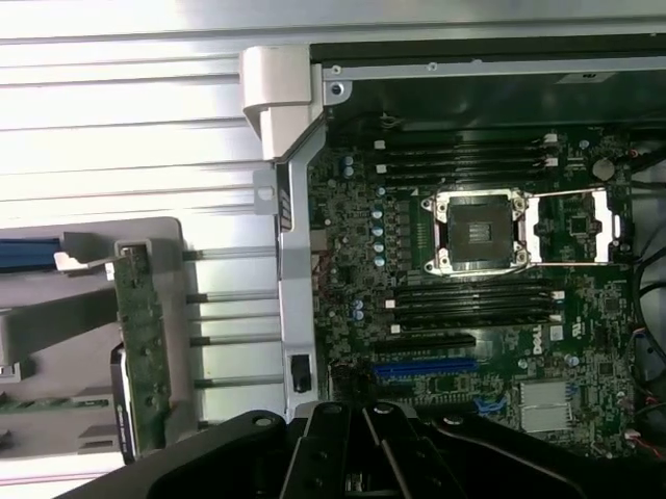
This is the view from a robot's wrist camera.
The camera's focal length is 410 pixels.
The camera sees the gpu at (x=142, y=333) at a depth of 0.314 m.
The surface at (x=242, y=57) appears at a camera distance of 0.210 m.
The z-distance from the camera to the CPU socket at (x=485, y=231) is 0.361 m.
